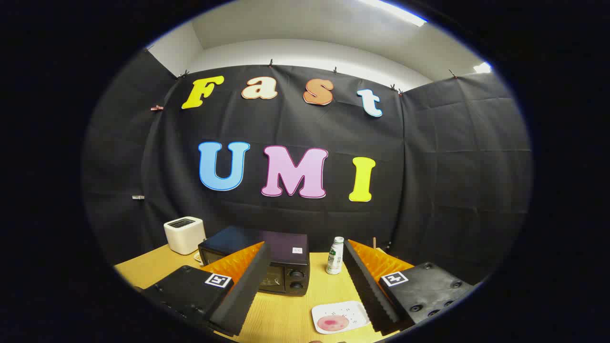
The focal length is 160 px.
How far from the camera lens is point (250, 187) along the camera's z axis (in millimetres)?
810

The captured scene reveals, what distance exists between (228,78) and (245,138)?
0.61 meters

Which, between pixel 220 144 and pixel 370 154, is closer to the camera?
pixel 220 144

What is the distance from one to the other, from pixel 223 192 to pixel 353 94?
3.717 feet

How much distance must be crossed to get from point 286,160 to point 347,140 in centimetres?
39.7

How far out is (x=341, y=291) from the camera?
0.39m

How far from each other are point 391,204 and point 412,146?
0.51m

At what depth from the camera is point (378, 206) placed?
93.2 centimetres

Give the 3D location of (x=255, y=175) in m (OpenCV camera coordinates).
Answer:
(-0.290, -0.014, 0.817)

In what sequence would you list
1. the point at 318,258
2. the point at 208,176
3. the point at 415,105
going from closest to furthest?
the point at 318,258
the point at 208,176
the point at 415,105

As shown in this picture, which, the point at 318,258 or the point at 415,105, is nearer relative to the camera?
the point at 318,258

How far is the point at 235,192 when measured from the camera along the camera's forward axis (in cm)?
79.5

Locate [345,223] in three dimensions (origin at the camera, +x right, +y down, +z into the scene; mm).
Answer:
(220, 314, 889)

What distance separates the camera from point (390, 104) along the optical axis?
3.233 feet

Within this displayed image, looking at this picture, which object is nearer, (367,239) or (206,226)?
(206,226)

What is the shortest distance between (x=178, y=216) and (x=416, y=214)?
156.7 cm

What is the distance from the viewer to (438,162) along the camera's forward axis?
0.75 meters

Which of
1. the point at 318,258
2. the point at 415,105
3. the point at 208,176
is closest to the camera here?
the point at 318,258

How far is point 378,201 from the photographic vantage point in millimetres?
933

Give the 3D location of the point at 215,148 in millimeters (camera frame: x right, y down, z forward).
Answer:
(-543, -193, 780)

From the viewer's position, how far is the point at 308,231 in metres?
0.85

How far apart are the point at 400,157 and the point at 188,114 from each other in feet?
5.03

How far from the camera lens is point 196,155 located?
75.7cm
